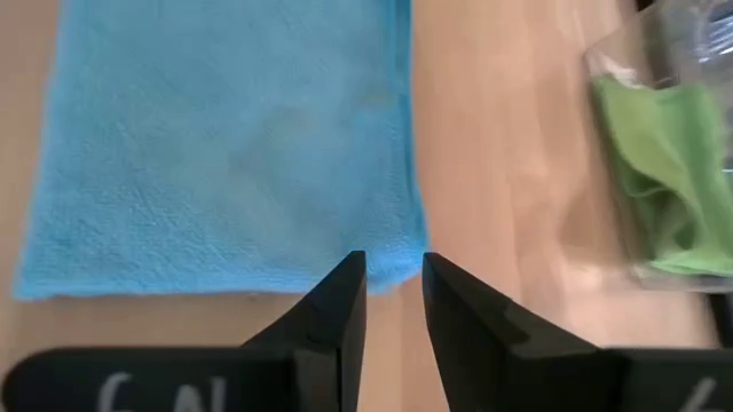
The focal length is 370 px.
farther target (the spot at pixel x=498, y=278, the spot at pixel x=150, y=318):
The spot at pixel x=498, y=278.
straight-line distance the spot at pixel x=53, y=50 to the spot at pixel x=668, y=38:
55.4 centimeters.
estimated 3D distance, the spot at pixel x=498, y=278 to the spot at pixel x=17, y=306:
21.6 centimeters.
less depth (the spot at pixel x=668, y=38 vs the spot at pixel x=333, y=127):
The spot at pixel x=333, y=127.
depth to the spot at pixel x=53, y=50:
12.8 centimeters.
the spot at pixel x=75, y=345 z distance from camera:
11.5 centimeters.
the spot at pixel x=17, y=306 depth from viewpoint:
11.0 centimeters.
